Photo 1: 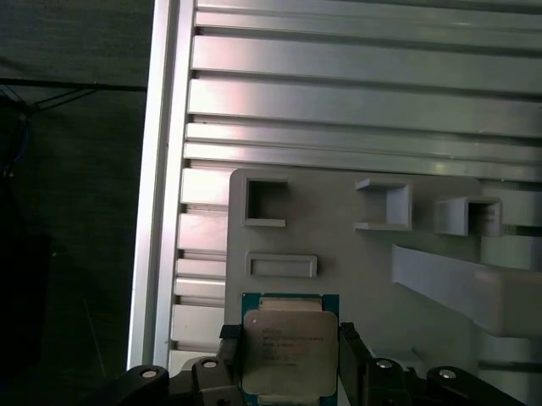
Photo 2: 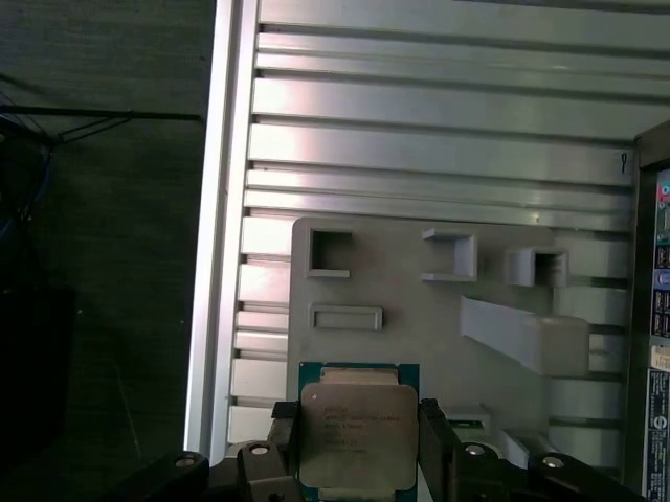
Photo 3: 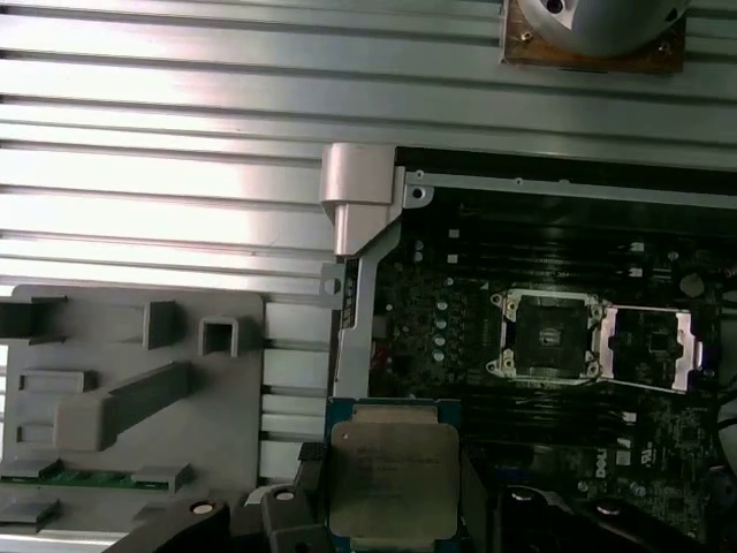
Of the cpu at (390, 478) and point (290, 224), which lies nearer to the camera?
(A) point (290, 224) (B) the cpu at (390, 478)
(B) the cpu at (390, 478)

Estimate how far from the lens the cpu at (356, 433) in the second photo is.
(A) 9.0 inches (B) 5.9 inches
(B) 5.9 inches

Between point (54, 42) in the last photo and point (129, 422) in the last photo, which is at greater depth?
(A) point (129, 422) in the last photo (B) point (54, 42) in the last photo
(B) point (54, 42) in the last photo

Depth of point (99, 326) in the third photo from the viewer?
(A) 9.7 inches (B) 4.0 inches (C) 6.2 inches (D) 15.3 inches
(D) 15.3 inches

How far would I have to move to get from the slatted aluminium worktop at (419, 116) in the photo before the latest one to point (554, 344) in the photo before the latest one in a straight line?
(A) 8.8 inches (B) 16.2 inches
(A) 8.8 inches

